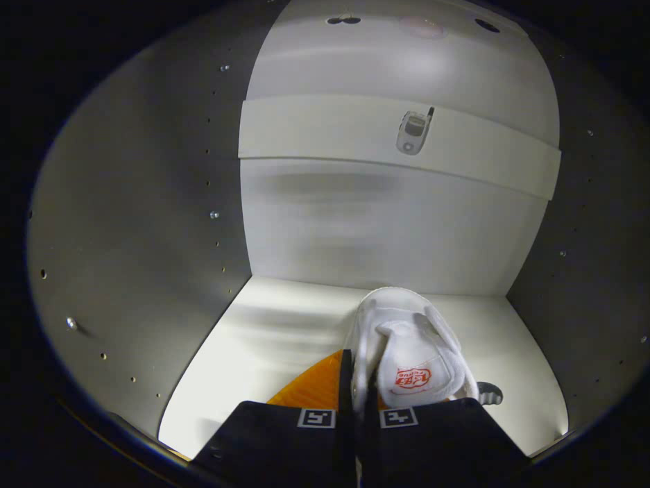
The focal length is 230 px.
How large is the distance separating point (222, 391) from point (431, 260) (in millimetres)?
250

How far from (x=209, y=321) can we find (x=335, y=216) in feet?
0.571

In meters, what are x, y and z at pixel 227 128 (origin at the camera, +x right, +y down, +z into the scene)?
(-0.098, -0.127, 0.178)

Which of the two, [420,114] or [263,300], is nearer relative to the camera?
[420,114]

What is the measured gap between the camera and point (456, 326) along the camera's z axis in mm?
193

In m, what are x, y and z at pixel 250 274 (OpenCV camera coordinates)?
(-0.098, 0.044, 0.280)

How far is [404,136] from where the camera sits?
17.6cm

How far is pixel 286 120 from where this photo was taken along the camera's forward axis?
187 millimetres

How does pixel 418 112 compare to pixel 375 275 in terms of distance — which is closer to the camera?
pixel 418 112

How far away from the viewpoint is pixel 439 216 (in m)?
0.205

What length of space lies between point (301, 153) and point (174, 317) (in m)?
0.198

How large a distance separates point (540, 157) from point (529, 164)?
0.78 inches

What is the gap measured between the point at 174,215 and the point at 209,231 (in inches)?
2.03

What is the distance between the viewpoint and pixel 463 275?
23.0cm

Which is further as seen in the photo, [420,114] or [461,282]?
[461,282]

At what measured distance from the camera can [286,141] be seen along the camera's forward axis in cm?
19.8

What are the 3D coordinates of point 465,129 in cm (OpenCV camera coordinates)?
(12.5, -12.8, 15.8)

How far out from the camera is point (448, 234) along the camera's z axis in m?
0.211

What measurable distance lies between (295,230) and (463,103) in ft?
0.756

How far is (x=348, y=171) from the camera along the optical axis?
20.3 cm

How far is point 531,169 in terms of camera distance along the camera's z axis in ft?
0.502
